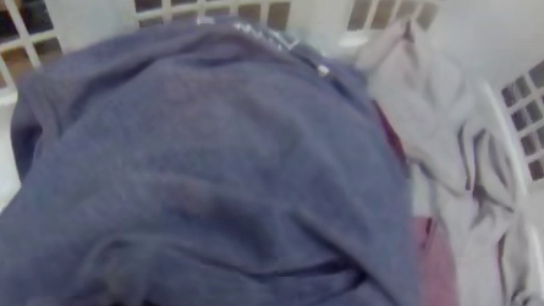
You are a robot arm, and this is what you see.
pixel 448,93 range from camera (mm)	308
pixel 194,5 z distance from camera (mm)	234
larger camera distance pixel 105,69 or pixel 435,146	pixel 435,146
distance from camera to pixel 484,163 (mm)	298
sensor-to-pixel 434,76 distance (mm)	307
pixel 484,163 / pixel 435,146 distance (mm)	50
depth of pixel 67,107 (mm)	157
real distance pixel 434,76 to pixel 194,5 (mm)	186
